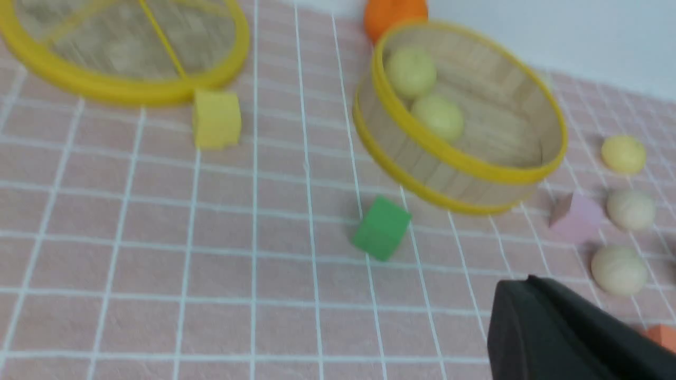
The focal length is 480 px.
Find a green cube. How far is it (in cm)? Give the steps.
Location: (376, 239)
Edge pixels: (368, 253), (397, 205)
Apparent size = √((397 − 368)² + (253 − 205)²) = 56 px
Physical size ≈ 4.7 cm
Depth = focal length × physical size / apparent size = 480 × 4.7 / 56 = 40.3 cm
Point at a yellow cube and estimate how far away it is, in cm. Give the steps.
Location: (217, 115)
Edge pixels: (217, 92), (217, 149)
Apparent size = 149 − 92 = 57 px
Physical size ≈ 4.9 cm
Depth = focal length × physical size / apparent size = 480 × 4.9 / 57 = 41.3 cm
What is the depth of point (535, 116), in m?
0.548
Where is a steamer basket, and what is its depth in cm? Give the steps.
Location: (475, 176)
Edge pixels: (373, 56), (539, 181)
Apparent size = √((539 − 373)² + (181 − 56)²) = 208 px
Physical size ≈ 20.0 cm
Depth = focal length × physical size / apparent size = 480 × 20.0 / 208 = 46.2 cm
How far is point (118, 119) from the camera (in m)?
0.398
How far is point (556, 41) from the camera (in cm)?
69.2
